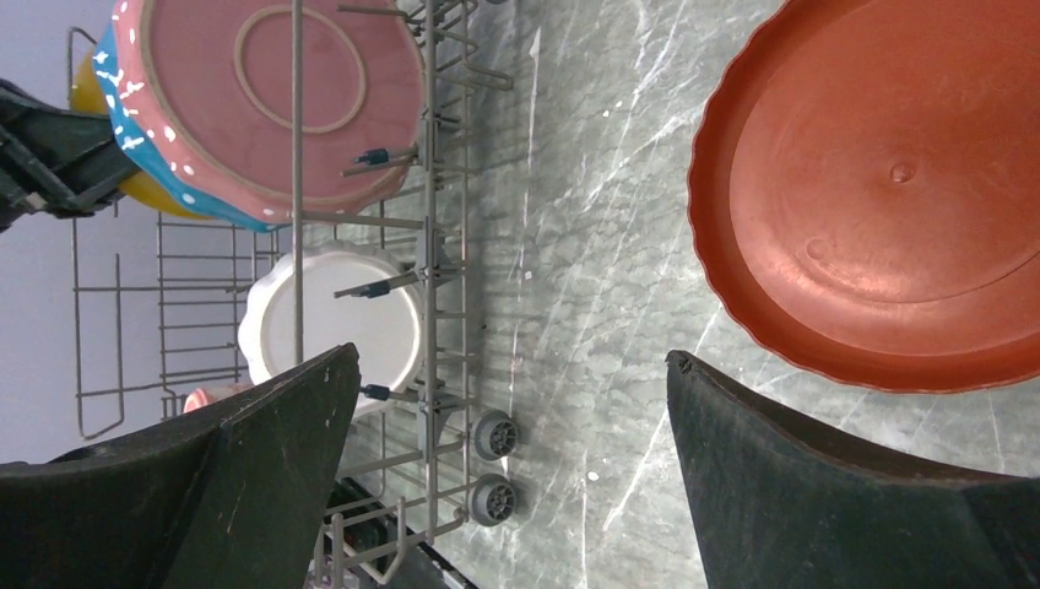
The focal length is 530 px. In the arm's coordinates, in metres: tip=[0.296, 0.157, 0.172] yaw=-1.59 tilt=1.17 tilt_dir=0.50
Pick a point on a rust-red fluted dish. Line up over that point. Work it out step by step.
Rust-red fluted dish: pixel (883, 196)
Going straight down, the gripper lands at: (752, 344)
Gap right in the picture ≈ 0.049 m
Gap up in the picture ≈ 0.062 m
Picture right, in the arm's axes = (cos(yaw), sin(yaw)) = (cos(-1.59), sin(-1.59)) = (-0.019, -1.000)
Picture up, in the arm's axes = (-sin(yaw), cos(yaw)) = (1.000, -0.019)
Move = gap right × picture right + gap up × picture up = 0.049 × (-0.019, -1.000) + 0.062 × (1.000, -0.019) = (0.061, -0.050) m
Target = tip + move = (0.296, 0.157) + (0.061, -0.050) = (0.357, 0.107) m
Distance to move = √(0.061² + (-0.050)²) = 0.079 m
Lined up before the move (within 0.02 m)? 0.079 ≥ 0.02, so no
